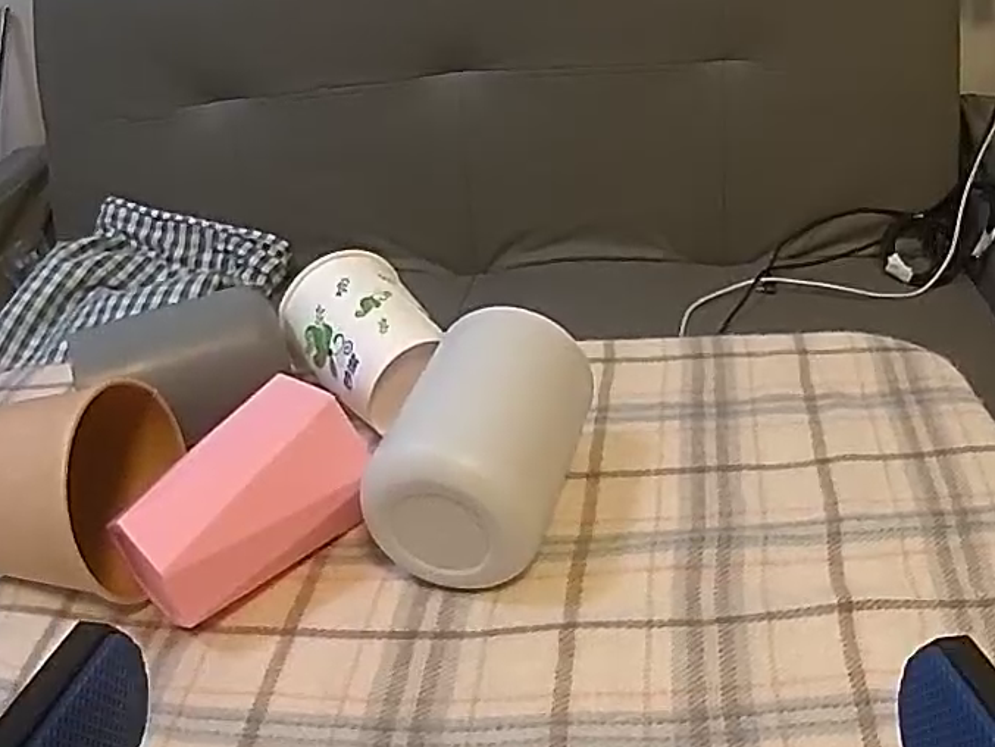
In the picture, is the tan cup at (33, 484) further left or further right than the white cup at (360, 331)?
Left.
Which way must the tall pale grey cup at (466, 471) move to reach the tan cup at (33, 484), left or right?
Left.
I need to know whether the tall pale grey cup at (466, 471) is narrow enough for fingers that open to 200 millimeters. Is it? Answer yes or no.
Yes.
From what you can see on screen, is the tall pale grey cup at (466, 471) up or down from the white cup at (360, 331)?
Down.
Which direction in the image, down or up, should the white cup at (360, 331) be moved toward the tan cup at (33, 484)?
Down.
